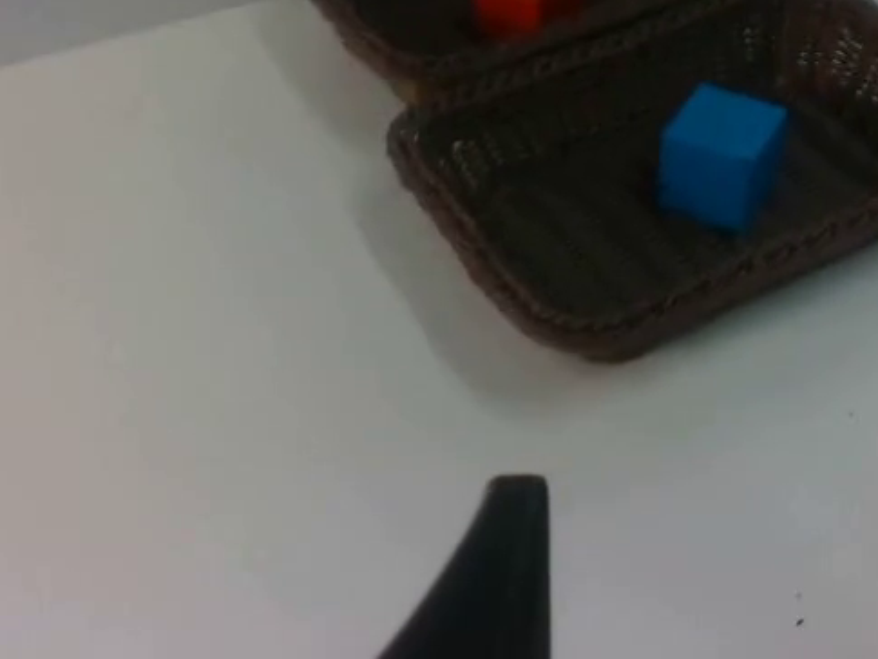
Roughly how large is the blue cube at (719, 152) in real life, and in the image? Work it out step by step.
Physical size ~ 6.9 cm
Edges: (699, 219), (738, 93)
Size in the image = sqrt((738 - 699)**2 + (219 - 93)**2) = 132 px
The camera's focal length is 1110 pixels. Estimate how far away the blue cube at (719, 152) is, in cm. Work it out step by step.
Depth = focal length * physical size / size in the image = 1110 * 6.9 / 132 = 58.0 cm
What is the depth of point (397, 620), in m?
0.446
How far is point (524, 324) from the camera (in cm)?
47.7
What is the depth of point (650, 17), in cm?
64.0
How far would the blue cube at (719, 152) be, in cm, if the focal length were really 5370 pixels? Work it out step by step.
Depth = focal length * physical size / size in the image = 5370 * 6.9 / 132 = 280.7 cm
